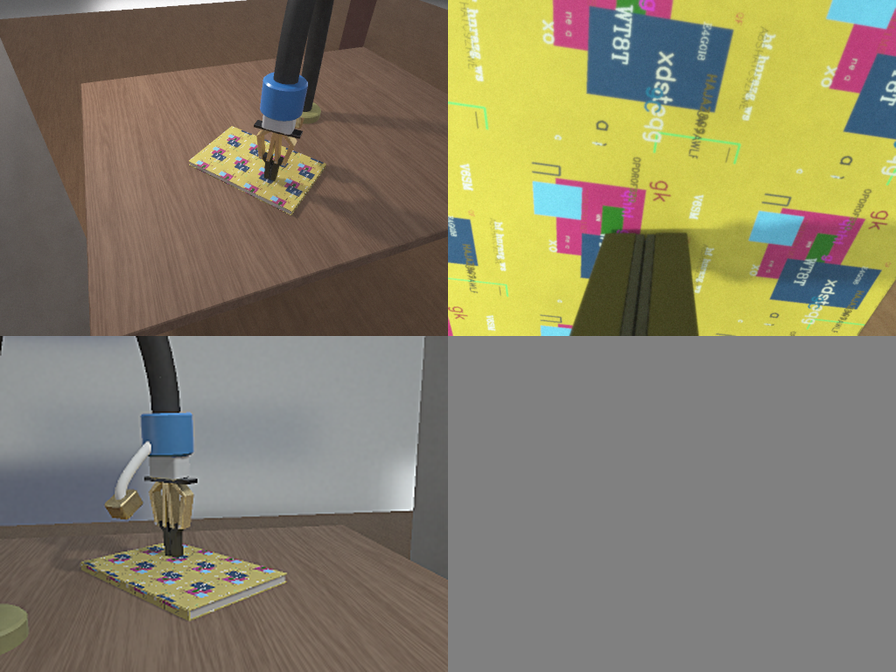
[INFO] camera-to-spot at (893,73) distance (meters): 0.08
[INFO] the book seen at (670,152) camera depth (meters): 0.09
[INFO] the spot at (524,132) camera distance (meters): 0.09
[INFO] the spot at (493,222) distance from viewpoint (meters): 0.10
